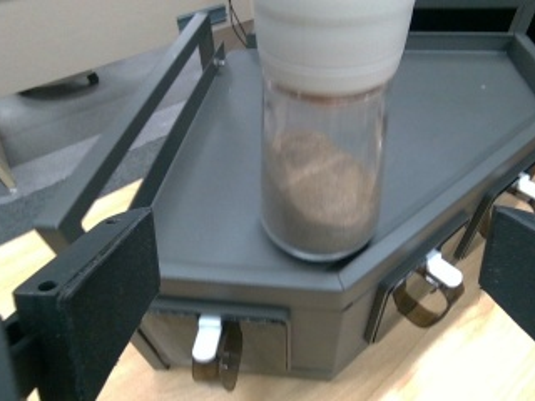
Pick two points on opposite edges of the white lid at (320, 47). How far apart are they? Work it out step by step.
Actual span ≈ 5.6 cm
Endpoints: (259, 47), (403, 47)
Span in pixels = 403 - 259 = 144 px
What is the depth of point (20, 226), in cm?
118.7
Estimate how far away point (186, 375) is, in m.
0.268
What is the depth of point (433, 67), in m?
0.338
